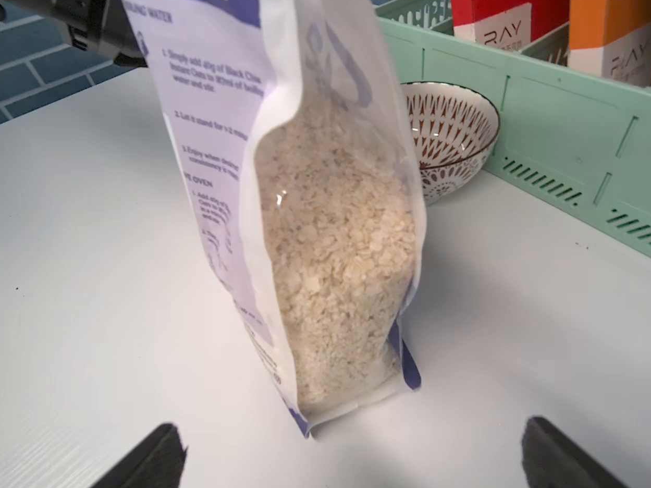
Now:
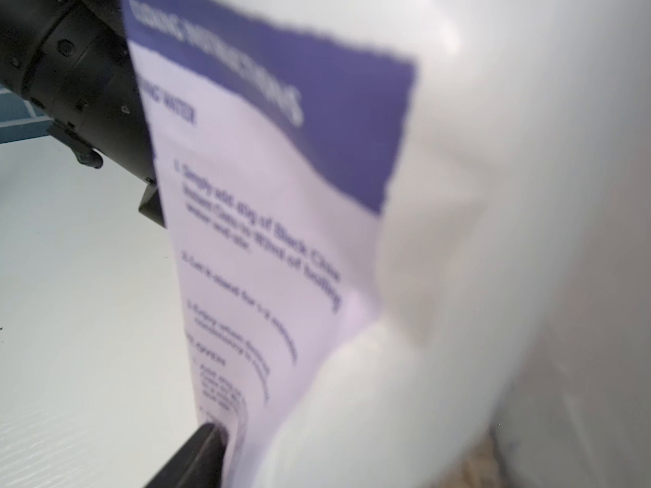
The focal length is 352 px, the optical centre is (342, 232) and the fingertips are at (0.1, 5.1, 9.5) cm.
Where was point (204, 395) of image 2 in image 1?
[203, 218]
